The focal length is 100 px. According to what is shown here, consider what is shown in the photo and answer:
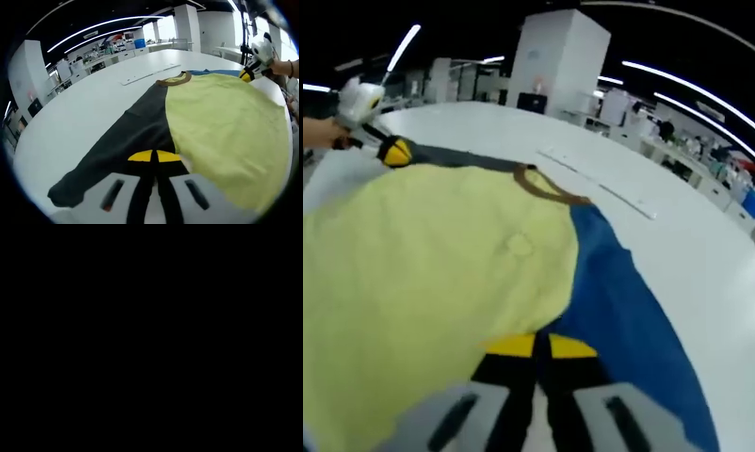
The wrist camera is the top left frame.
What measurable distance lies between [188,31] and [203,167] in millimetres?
4443

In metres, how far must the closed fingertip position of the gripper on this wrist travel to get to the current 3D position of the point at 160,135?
0.03

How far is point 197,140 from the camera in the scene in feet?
0.43

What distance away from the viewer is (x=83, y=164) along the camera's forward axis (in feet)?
0.39

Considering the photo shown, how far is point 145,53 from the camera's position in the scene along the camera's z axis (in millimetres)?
2109

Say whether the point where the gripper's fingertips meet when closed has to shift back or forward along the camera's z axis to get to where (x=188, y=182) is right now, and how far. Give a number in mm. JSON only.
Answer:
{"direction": "back", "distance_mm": 71}

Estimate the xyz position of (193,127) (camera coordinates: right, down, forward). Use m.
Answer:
(0.068, 0.029, 0.152)

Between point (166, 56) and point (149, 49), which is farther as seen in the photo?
point (149, 49)

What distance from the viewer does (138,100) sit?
240mm

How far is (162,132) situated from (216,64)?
0.50m

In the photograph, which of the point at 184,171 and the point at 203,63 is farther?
the point at 203,63

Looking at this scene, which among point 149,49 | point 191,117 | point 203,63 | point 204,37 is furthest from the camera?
point 204,37

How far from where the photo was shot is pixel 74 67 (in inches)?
55.72

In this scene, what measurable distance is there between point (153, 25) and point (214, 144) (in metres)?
6.50

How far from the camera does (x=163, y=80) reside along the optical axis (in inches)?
11.96

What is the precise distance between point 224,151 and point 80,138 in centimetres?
28.4

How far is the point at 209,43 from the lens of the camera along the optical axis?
3.09m

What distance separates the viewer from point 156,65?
1.532 ft

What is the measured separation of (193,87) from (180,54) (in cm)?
56.4

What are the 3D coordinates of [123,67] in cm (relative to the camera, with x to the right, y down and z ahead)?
(-18.9, -26.9, 56.6)

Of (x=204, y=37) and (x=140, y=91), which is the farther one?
(x=204, y=37)

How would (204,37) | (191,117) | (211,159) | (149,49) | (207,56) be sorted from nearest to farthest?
(211,159)
(191,117)
(207,56)
(149,49)
(204,37)

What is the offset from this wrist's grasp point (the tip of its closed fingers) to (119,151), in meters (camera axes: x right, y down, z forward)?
(-0.049, 0.013, 0.011)

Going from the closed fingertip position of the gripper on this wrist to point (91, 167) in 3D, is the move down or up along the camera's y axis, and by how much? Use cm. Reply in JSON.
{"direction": "down", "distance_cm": 4.2}

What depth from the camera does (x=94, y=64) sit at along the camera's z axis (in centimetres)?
173.4

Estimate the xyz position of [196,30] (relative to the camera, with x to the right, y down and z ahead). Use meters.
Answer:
(1.790, -3.316, 2.789)

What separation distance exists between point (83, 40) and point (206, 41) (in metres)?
6.27
